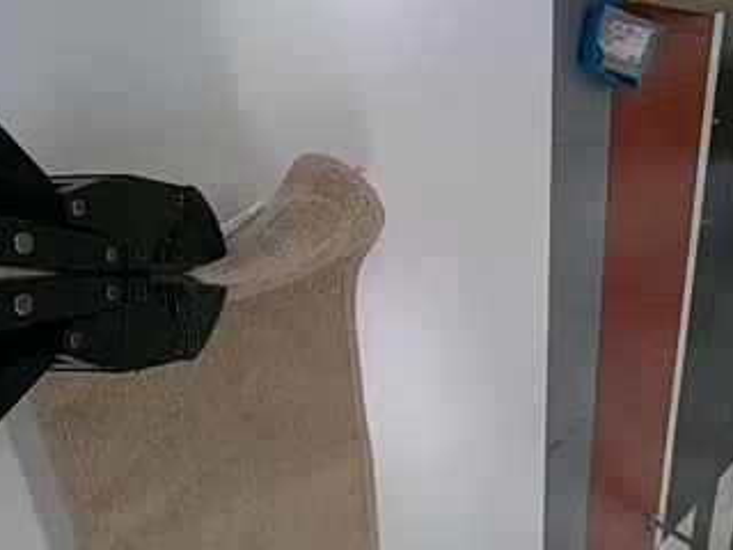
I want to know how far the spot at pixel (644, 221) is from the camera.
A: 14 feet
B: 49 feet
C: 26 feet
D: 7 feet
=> D
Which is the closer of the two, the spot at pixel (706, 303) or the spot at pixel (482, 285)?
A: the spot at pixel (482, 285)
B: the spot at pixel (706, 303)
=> A
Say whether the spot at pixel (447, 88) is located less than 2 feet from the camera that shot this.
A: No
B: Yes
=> B
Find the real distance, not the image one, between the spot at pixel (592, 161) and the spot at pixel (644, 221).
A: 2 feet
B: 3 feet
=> A
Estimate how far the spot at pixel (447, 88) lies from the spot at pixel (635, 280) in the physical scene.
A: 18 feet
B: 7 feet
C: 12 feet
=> B
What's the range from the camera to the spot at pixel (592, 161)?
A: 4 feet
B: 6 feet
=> B
